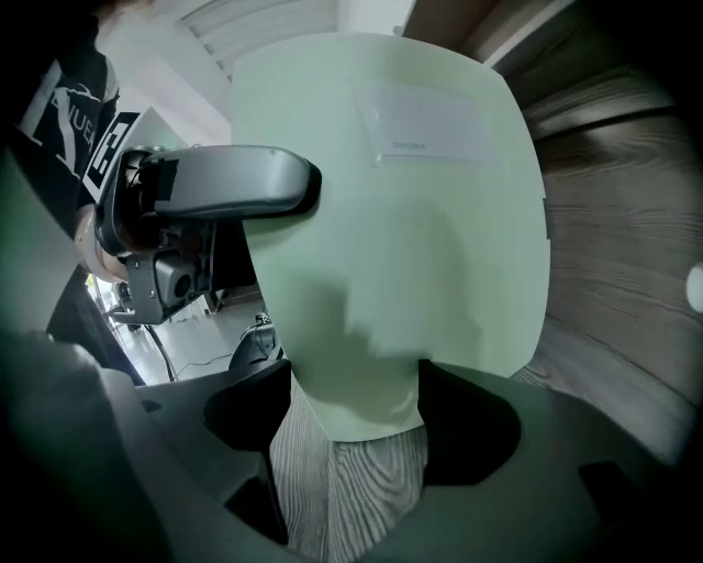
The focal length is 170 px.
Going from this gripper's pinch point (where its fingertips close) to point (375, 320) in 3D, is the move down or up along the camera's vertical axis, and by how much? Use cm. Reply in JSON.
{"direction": "up", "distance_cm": 3.4}

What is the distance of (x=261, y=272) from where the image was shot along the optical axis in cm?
7.3

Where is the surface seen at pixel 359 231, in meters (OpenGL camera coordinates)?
(0.003, 0.022, -0.073)

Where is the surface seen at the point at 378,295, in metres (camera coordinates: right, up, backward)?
(0.012, -0.007, -0.079)

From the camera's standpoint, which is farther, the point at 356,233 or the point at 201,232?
the point at 201,232

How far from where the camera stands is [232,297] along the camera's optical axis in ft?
7.913

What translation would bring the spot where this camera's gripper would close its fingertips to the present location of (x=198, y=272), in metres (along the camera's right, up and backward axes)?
(-0.123, 0.061, -0.003)

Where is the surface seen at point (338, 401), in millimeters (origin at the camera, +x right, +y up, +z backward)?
(-8, -72, -87)

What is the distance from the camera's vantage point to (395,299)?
0.263 feet

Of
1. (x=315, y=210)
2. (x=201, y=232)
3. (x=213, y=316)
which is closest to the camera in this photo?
(x=315, y=210)

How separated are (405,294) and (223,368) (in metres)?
1.375

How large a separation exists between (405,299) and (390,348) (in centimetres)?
2.7

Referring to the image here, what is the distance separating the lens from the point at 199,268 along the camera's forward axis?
0.110m

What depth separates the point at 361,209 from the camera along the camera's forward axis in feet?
0.235

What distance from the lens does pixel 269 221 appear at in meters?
0.070

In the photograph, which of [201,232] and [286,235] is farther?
[201,232]

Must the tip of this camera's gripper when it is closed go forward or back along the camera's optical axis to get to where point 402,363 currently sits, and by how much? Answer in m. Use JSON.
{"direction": "back", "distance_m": 0.021}

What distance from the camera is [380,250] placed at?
7.6cm

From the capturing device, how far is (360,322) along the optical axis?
0.081m

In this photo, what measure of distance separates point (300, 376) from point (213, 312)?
121.18 inches

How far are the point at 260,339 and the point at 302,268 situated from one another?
47.02 inches

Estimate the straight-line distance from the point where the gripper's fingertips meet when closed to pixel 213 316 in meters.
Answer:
2.929

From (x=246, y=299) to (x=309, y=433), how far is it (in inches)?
99.70

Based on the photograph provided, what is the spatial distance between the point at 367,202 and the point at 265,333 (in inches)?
47.16

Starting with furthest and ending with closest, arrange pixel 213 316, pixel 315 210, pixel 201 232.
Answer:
pixel 213 316
pixel 201 232
pixel 315 210

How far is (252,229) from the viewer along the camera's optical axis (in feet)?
0.229

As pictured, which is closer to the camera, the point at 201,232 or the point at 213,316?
the point at 201,232
